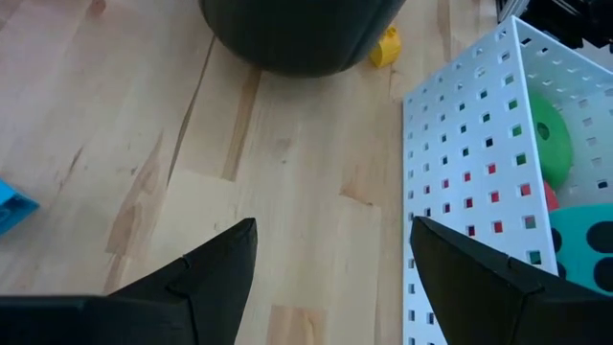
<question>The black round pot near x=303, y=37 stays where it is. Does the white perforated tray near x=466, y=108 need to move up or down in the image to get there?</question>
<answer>up</answer>
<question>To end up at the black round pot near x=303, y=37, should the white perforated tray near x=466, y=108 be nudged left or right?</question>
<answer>left</answer>
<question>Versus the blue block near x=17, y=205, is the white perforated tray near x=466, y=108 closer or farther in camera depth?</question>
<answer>farther</answer>
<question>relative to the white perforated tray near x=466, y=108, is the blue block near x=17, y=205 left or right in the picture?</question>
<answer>left</answer>
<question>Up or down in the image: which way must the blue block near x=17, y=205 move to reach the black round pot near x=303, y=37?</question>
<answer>up</answer>
